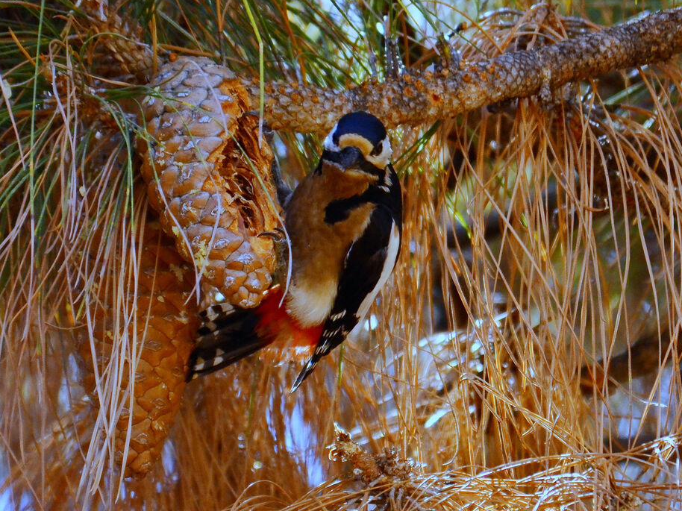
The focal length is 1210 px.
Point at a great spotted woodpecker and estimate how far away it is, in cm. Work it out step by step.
Location: (320, 255)
Edge pixels: (194, 377), (389, 143)
Size in pixels = sqrt((389 - 194)**2 + (377 - 143)**2) = 305 px
Real size ~ 19.0 cm
Depth = focal length * real size / size in pixels = 1210 * 19.0 / 305 = 75.4 cm
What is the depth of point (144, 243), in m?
0.648
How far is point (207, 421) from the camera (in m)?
0.748
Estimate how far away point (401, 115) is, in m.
0.683
